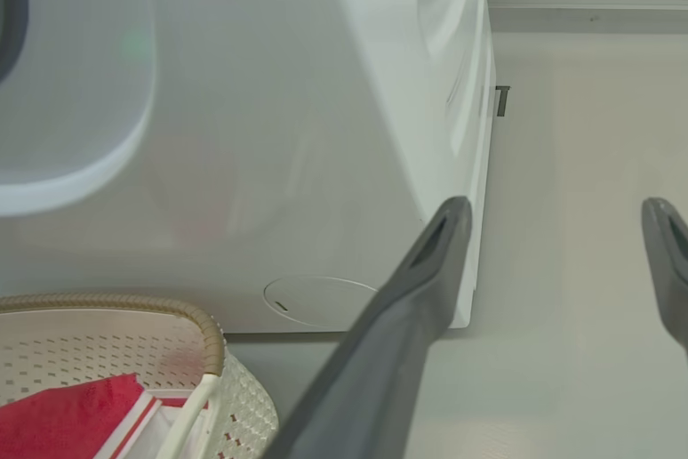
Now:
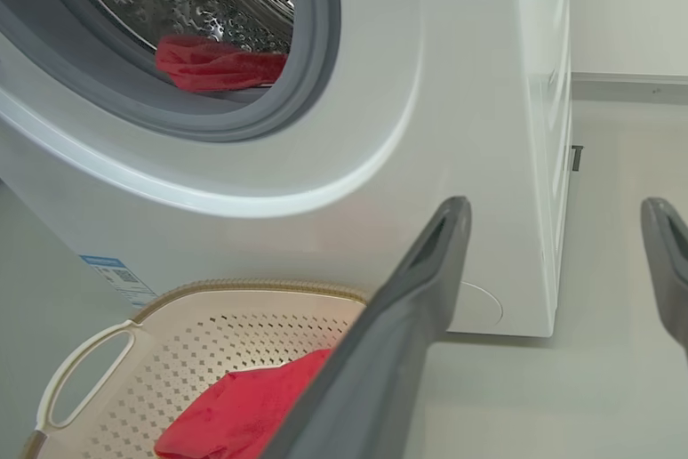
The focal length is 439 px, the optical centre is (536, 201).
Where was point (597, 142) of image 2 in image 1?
[525, 81]
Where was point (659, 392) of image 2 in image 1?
[602, 381]
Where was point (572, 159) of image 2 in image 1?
[497, 103]
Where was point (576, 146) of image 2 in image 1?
[501, 86]
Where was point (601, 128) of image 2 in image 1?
[528, 64]
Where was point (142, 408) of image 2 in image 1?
out of view
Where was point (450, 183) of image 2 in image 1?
[266, 143]
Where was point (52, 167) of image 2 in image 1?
out of view
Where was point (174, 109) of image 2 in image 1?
out of view
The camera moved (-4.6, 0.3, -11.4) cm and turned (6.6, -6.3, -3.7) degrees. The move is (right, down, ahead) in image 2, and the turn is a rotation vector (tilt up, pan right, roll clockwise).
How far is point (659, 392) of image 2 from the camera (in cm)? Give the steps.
In image 1: (602, 381)
Lens distortion: small
With the camera's turn undone = (602, 381) rotated by (-6.6, 6.3, 3.7) degrees = (643, 454)
Disparity in y = 454 − 392 = 62 px
Pixels from centre = 454 − 201 = 253 px
Depth = (focal length × move down − pixels from centre × move ahead) ÷ disparity = (439 × 0.3 − 253 × (-11.4)) ÷ 62 = (131.7 − (-2884.2)) ÷ 62 = 3015.9 ÷ 62 = 48.6 cm
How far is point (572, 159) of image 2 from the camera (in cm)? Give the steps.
In image 1: (497, 103)
Lens distortion: small
With the camera's turn undone = (497, 103) rotated by (-6.6, 6.3, 3.7) degrees = (550, 155)
Disparity in x = 550 − 572 = -22 px
Pixels from centre = 550 − 536 = 14 px
Depth = (focal length × move right − pixels from centre × move ahead) ÷ disparity = (439 × (-4.6) − 14 × (-11.4)) ÷ (-22) = (-2019.4 − (-159.6)) ÷ (-22) = -1859.8 ÷ (-22) = 84.5 cm
